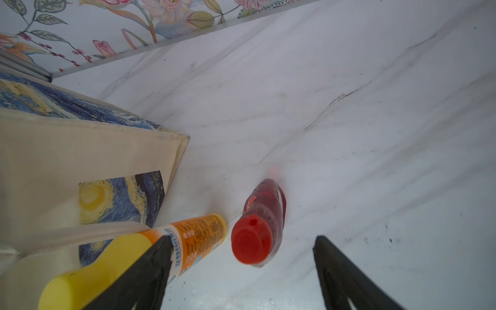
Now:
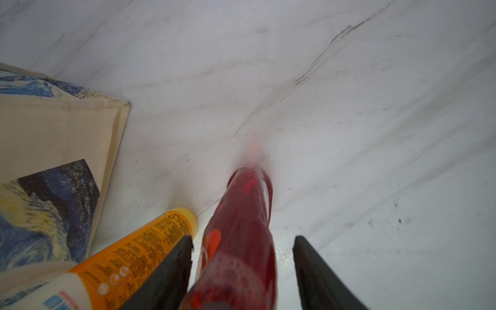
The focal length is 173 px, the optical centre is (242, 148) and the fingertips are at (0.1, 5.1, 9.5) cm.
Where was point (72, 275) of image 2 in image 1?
[170, 225]
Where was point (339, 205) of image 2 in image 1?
[339, 223]
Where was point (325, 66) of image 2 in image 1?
[326, 119]
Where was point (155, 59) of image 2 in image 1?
[209, 109]
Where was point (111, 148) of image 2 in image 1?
[173, 166]
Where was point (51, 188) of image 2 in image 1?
[145, 184]
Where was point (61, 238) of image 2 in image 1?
[144, 218]
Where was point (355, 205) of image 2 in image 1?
[352, 224]
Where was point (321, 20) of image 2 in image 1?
[323, 89]
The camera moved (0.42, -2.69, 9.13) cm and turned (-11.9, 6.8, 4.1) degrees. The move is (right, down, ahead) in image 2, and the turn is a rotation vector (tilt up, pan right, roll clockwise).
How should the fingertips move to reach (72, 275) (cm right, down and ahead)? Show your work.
In image 1: (170, 225)
Lens distortion: small
Corrected for the turn = (170, 225) rotated by (11.9, -6.8, -4.1) degrees = (155, 193)
Parallax in x = 155 - 72 = 83 px
Pixels from centre = 155 - 242 = -87 px
Depth = (focal length × move right - pixels from centre × move ahead) / parallax = (173 × 0.42 - (-87) × 9.13) / 83 = (72.66 - (-794.31)) / 83 = 866.97 / 83 = 10.4 cm
Right of the camera ≈ -10.2 cm
Down from the camera ≈ 7.1 cm
Offset = (right, down, depth) - fingertips = (-10.2, 7.1, 10.4) - (0.1, 5.1, 9.5) = (-10.3, 2.0, 0.9) cm
Would the fingertips close on that exact spot? no
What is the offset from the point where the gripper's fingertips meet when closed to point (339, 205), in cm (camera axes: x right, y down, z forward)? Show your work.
In image 1: (339, 223)
Lens distortion: small, but non-square pixels can throw off triangulation
Estimated depth ≈ 21.4 cm
Right of the camera ≈ 12.1 cm
Down from the camera ≈ 6.6 cm
Offset = (right, down, depth) - fingertips = (12.1, 6.6, 21.4) - (0.1, 5.1, 9.5) = (12.0, 1.5, 11.9) cm
Would the fingertips close on that exact spot? no
